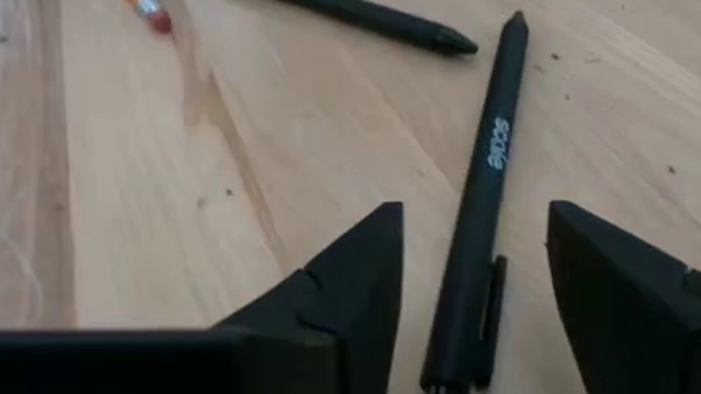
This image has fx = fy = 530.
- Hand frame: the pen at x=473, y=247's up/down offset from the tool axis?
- Down: 0.5 inches
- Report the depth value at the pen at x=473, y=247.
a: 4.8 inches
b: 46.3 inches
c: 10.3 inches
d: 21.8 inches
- a
